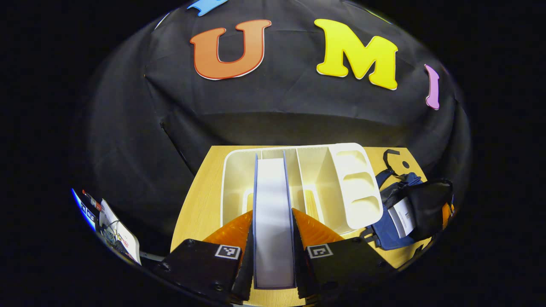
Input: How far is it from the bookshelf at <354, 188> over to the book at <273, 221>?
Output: About 9.2 in.
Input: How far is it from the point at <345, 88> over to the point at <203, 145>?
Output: About 27.4 in.
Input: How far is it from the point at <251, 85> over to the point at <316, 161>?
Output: About 13.7 in.
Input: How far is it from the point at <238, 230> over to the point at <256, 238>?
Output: About 0.8 in.
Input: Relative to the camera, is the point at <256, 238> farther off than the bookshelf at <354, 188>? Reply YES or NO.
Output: NO
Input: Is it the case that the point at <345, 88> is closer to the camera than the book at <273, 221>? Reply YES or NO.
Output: NO
